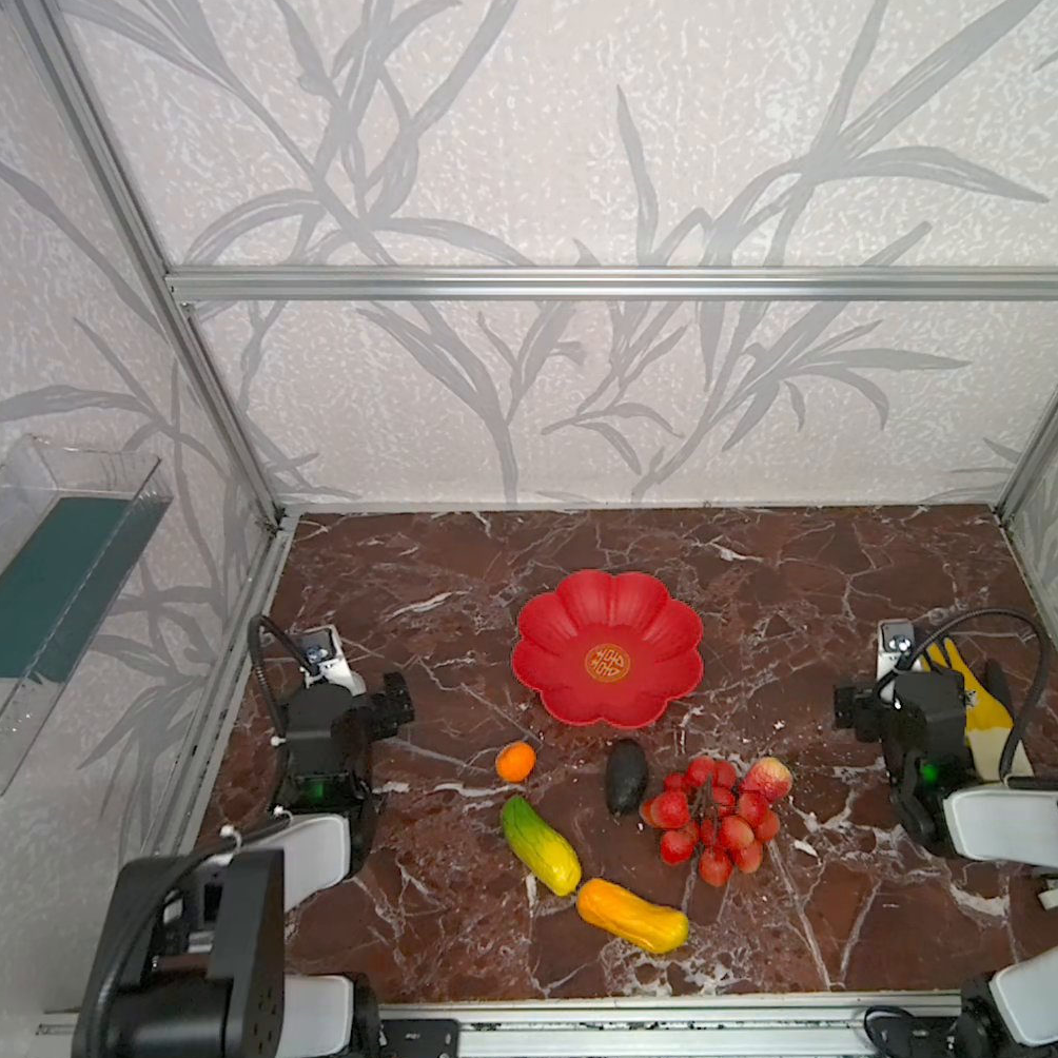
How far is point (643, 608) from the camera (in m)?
1.093
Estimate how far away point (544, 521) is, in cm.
123.2
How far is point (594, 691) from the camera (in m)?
1.026
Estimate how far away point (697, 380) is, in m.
1.103
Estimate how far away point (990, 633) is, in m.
1.095
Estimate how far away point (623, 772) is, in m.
0.922
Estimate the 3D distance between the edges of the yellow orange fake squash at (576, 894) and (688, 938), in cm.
12.4
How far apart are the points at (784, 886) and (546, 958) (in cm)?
27.3
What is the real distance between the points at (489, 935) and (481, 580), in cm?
50.0
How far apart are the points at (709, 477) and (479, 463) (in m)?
0.365
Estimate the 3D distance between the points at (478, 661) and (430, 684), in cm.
7.1
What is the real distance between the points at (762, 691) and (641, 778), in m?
0.220
